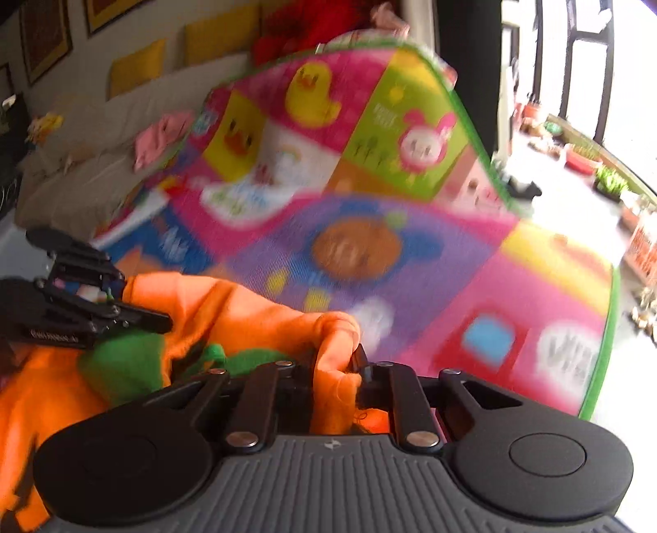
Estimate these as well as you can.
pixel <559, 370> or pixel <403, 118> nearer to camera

pixel <559, 370>

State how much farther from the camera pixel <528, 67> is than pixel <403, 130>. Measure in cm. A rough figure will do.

179 centimetres

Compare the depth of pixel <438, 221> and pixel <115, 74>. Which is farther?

pixel <115, 74>

